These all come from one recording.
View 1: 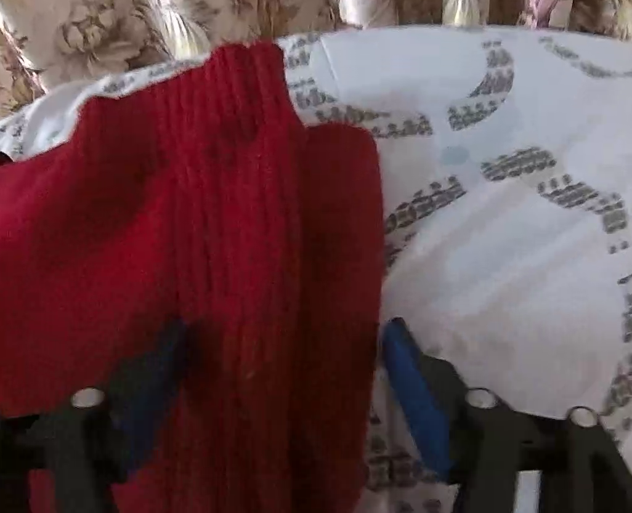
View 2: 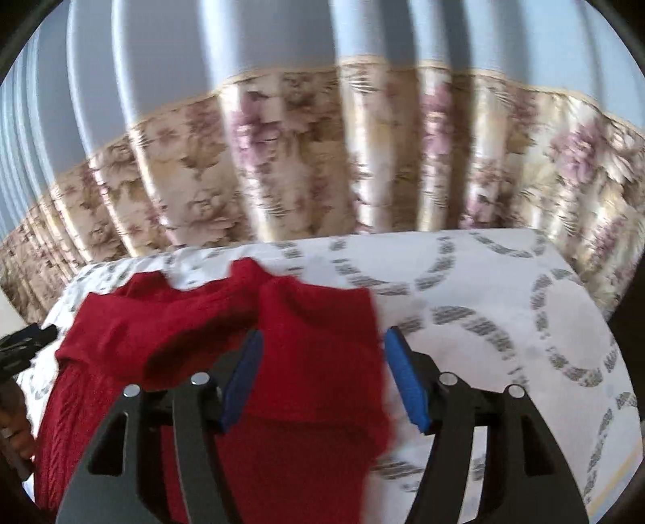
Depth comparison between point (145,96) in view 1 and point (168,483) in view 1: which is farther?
The more distant is point (145,96) in view 1.
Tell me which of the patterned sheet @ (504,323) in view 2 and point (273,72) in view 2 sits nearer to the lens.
I'd say the patterned sheet @ (504,323) in view 2.
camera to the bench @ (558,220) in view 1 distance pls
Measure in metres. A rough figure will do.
Roughly 0.15 metres.
